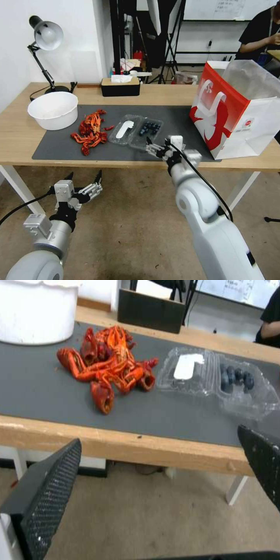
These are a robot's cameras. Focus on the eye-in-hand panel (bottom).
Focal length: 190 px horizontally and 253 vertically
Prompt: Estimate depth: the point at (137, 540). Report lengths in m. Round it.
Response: 0.94

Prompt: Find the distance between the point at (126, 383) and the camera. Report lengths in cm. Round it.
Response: 29

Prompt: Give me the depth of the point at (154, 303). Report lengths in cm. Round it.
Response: 62

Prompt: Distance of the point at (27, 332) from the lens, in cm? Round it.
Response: 35

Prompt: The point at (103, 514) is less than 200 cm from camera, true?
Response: Yes.

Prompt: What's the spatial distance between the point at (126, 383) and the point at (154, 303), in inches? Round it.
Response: 17

